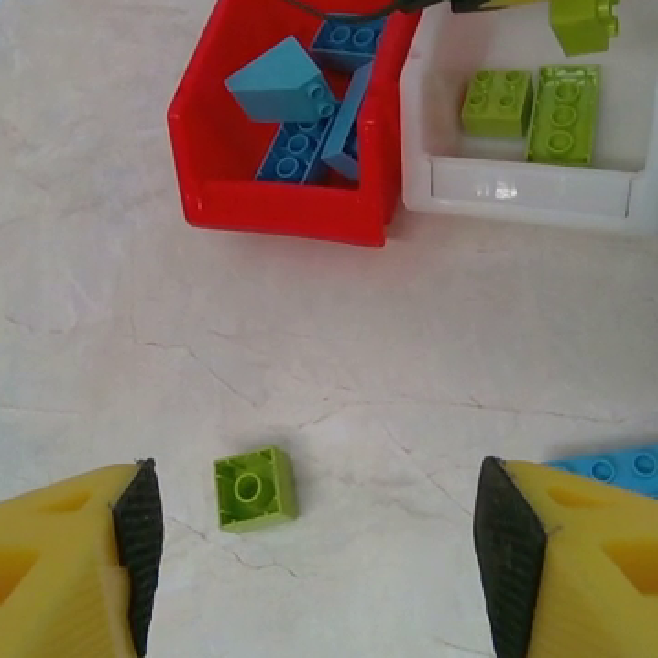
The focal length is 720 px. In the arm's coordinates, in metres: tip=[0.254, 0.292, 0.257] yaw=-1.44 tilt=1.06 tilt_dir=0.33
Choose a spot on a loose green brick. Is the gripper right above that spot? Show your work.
Loose green brick: at (252, 488)
Where the gripper would land: (522, 623)
Gap right in the image ~ -0.113 m
Gap up in the image ~ 0.059 m
Image right, in the arm's axes = (cos(yaw), sin(yaw)) = (cos(-1.44), sin(-1.44)) = (0.130, -0.991)
Image up, in the arm's axes = (-sin(yaw), cos(yaw)) = (0.991, 0.130)
Move = gap right * image right + gap up * image up = -0.113 * (0.130, -0.991) + 0.059 * (0.991, 0.130) = (0.044, 0.120) m
New position = tip + move = (0.254, 0.292) + (0.044, 0.120) = (0.298, 0.412) m
Length of the move = sqrt(0.044**2 + 0.120**2) = 0.128 m
Lined up (within 0.02 m)? 0.128 >= 0.02, so no
